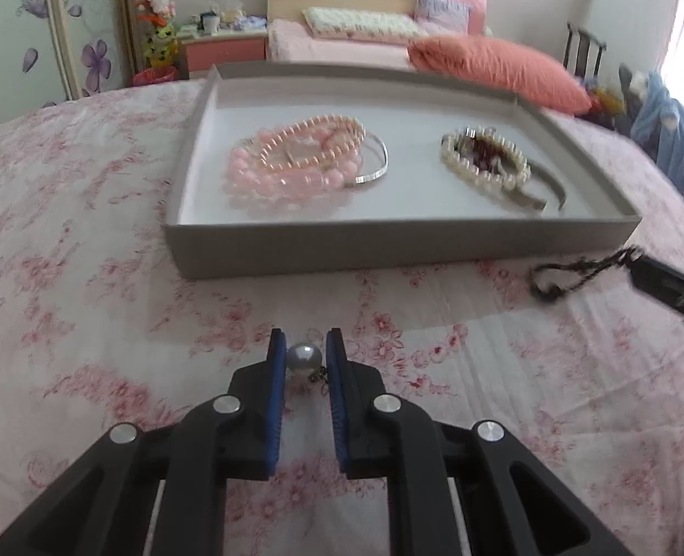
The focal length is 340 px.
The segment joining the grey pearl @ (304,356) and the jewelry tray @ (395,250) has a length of 66 mm.
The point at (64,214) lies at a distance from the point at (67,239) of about 27 mm.
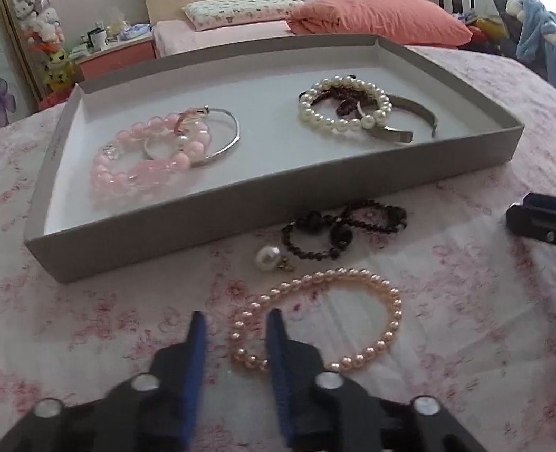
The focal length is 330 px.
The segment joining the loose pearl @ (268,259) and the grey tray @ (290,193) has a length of 32 mm.
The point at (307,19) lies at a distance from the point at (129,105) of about 1278 mm.
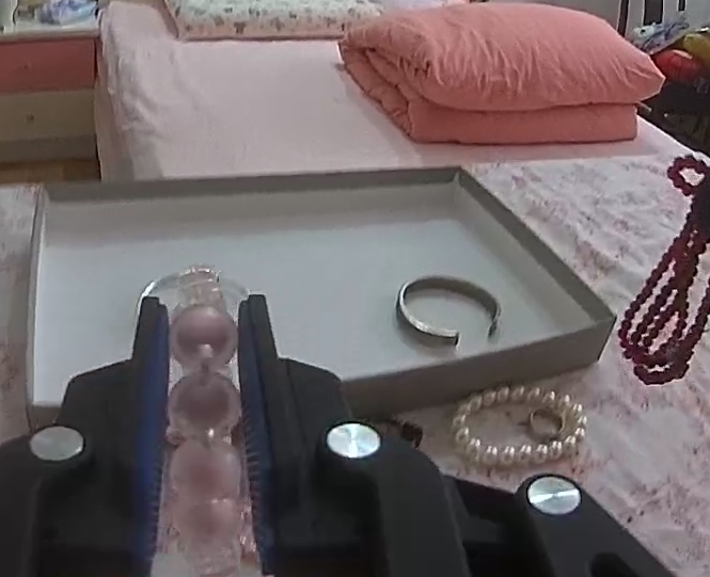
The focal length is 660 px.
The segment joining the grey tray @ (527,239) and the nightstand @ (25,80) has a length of 1810 mm.
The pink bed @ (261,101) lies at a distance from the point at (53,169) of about 851 mm.
